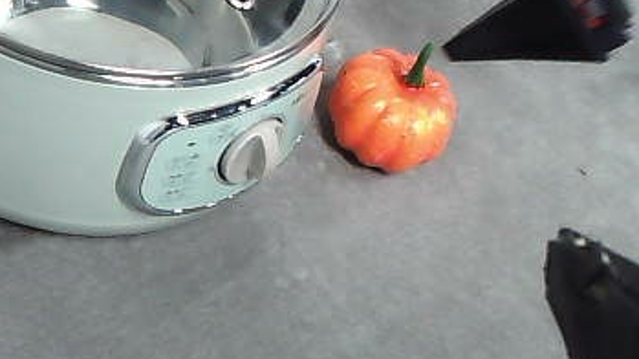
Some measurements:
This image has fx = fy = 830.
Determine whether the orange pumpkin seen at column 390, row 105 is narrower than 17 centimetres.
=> Yep.
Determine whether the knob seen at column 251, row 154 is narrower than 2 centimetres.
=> Nope.
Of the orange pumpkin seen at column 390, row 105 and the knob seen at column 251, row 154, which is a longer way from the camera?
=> The orange pumpkin.
